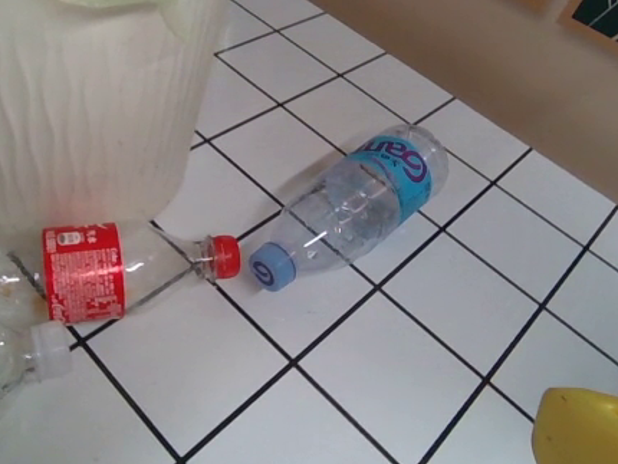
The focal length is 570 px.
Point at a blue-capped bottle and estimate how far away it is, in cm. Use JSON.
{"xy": [358, 204], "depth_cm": 41.8}
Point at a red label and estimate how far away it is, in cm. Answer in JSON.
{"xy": [79, 273], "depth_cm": 33.5}
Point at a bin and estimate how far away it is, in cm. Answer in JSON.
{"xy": [35, 76], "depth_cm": 28.3}
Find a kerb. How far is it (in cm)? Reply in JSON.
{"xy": [482, 46], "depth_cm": 66.7}
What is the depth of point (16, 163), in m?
0.331
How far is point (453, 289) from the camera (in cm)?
45.5
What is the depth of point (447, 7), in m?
0.675
